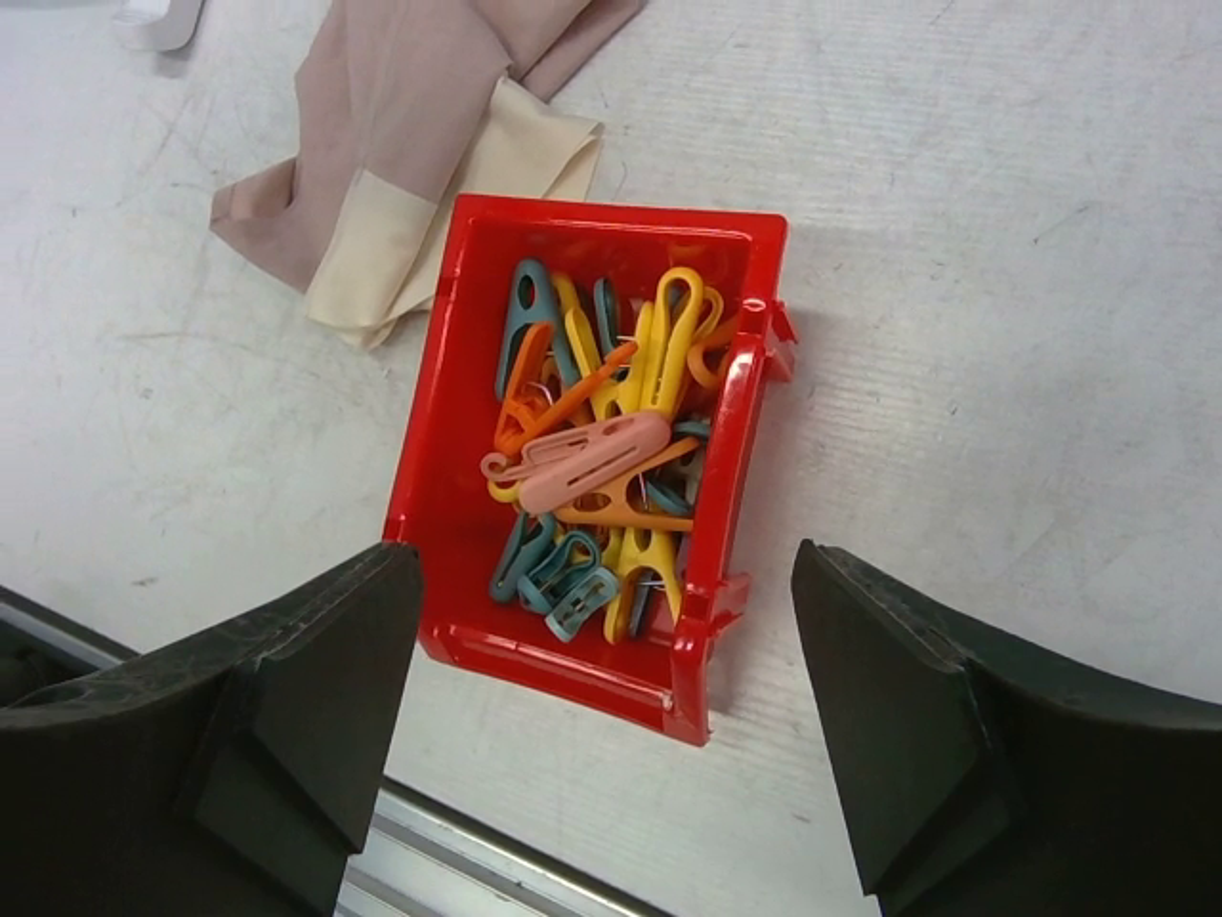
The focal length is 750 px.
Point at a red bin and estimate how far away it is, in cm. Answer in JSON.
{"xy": [646, 679], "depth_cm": 26.8}
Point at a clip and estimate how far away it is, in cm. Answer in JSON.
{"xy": [527, 545], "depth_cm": 30.1}
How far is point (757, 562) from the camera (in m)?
0.300
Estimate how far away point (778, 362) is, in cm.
24.5
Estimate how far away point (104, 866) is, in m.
0.062
